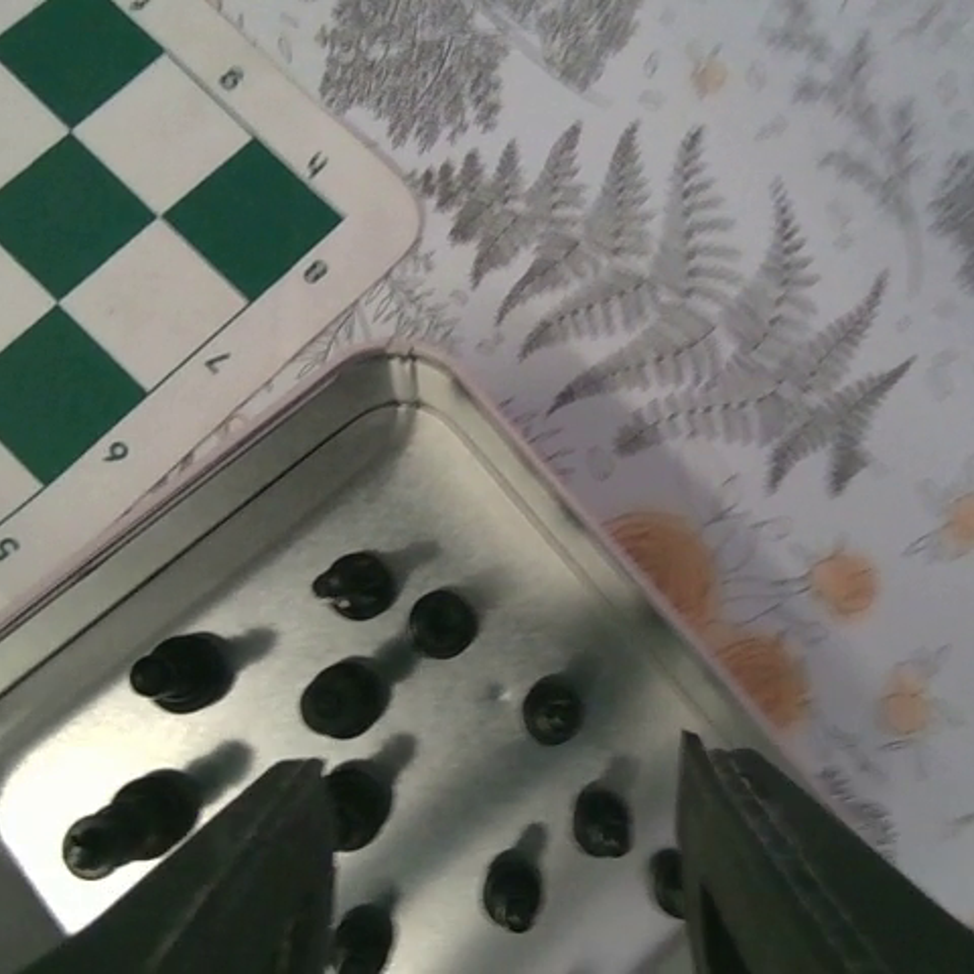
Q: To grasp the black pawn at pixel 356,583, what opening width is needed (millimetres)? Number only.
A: 18
